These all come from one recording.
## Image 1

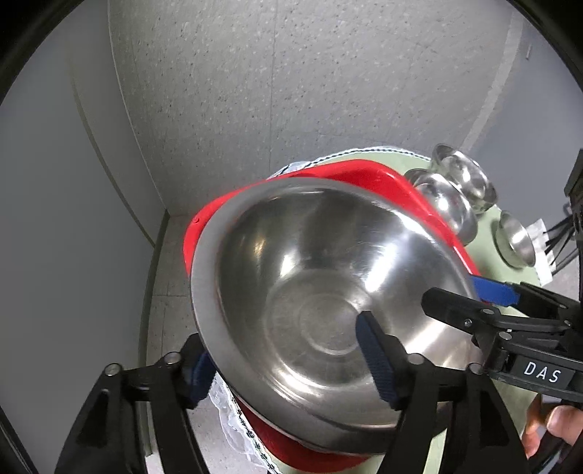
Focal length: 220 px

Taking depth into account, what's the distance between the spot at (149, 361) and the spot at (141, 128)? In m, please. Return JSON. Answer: {"estimate_m": 1.221}
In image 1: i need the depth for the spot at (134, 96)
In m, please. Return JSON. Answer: {"estimate_m": 0.668}
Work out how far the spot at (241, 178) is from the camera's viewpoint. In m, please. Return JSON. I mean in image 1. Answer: {"estimate_m": 1.236}
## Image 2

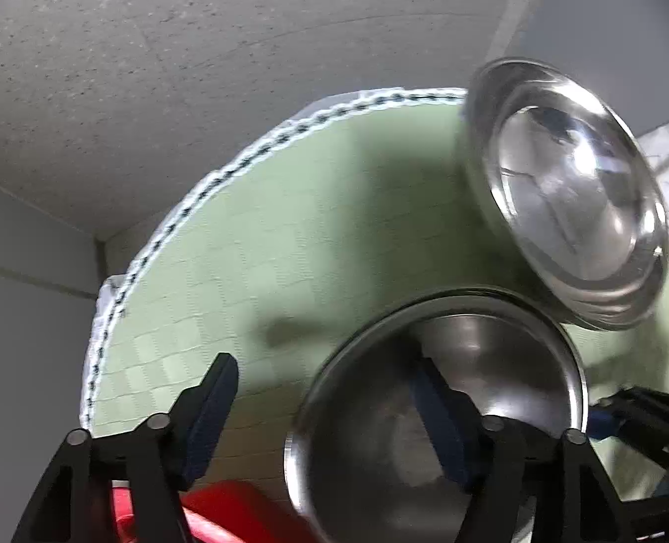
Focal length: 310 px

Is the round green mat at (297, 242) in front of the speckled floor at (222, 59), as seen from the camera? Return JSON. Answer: {"estimate": true}
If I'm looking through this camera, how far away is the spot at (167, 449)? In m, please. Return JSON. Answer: {"estimate_m": 0.061}
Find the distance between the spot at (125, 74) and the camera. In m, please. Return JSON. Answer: {"estimate_m": 0.498}
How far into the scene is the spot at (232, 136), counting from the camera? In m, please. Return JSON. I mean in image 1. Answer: {"estimate_m": 0.978}
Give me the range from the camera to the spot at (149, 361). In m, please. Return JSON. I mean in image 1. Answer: {"estimate_m": 0.924}
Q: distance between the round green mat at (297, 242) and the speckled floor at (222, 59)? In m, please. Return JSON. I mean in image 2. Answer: {"estimate_m": 0.730}
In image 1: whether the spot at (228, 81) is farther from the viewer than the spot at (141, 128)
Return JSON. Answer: {"estimate": false}
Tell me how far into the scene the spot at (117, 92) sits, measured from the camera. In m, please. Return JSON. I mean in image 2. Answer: {"estimate_m": 0.538}
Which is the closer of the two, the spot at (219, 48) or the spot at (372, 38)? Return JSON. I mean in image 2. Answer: {"estimate": "spot at (219, 48)"}
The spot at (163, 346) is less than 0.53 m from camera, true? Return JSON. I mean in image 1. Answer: {"estimate": false}
